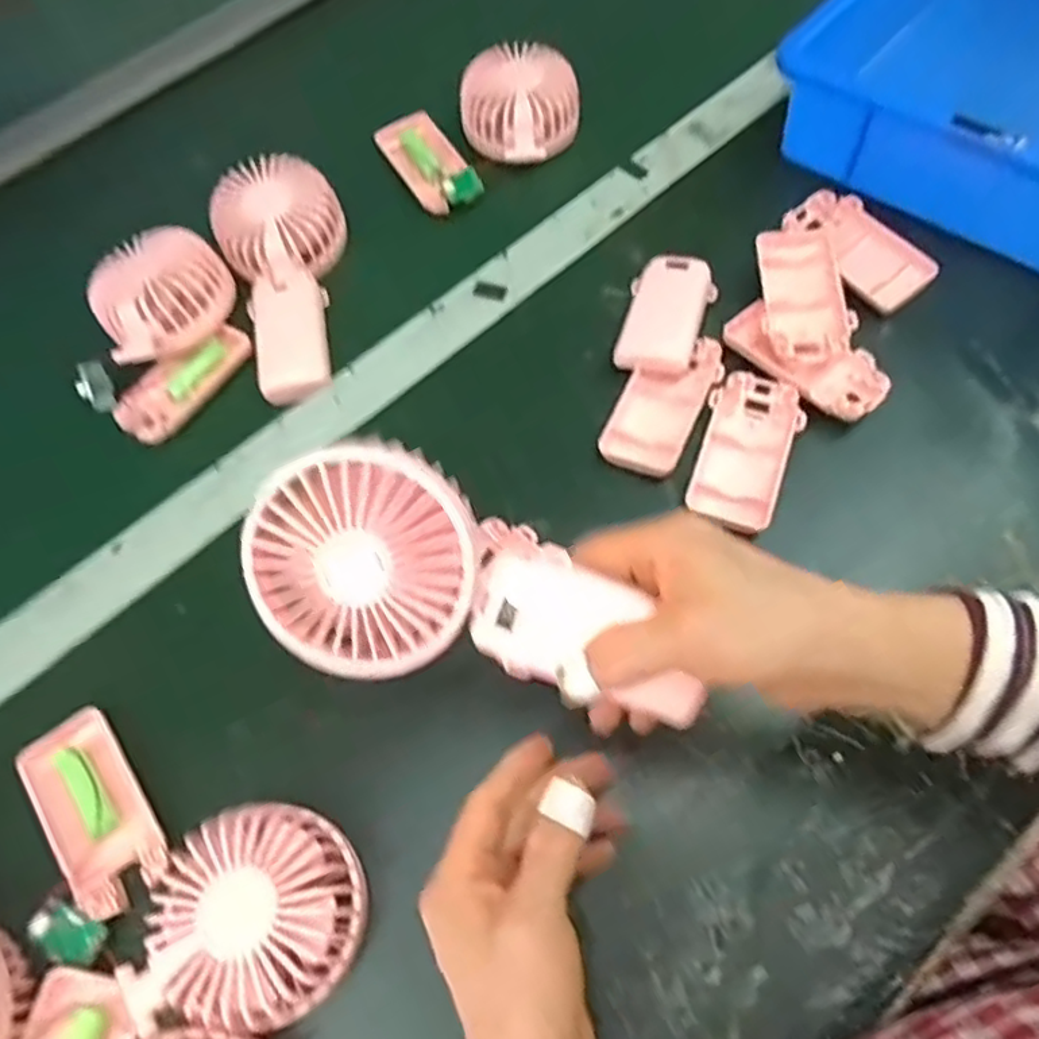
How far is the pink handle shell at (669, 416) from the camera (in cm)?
45.3
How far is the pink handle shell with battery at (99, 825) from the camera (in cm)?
37.9
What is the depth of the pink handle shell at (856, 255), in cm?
49.4
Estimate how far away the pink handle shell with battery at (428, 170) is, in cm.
57.3
